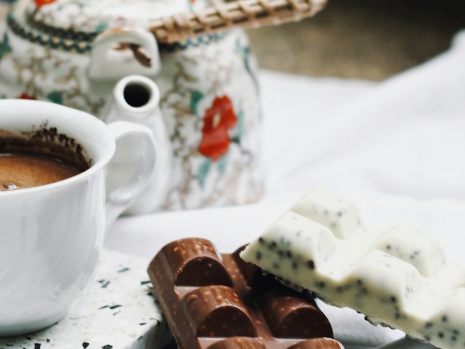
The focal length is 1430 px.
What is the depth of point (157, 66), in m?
0.65
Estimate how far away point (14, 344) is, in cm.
55.1
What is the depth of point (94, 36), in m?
0.65
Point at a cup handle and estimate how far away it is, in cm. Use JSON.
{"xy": [140, 169], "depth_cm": 59.7}
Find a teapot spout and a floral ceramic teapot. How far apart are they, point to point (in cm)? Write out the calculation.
Teapot spout: at (150, 116), depth ≈ 64.1 cm
Floral ceramic teapot: at (159, 48), depth ≈ 65.7 cm
Offset across the image ≈ 3.2 cm
Depth offset = 65.7 - 64.1 = 1.6 cm
Straight-line distance = sqrt(offset across the image^2 + depth offset^2) = sqrt(3.2^2 + 1.6^2) = 3.6 cm
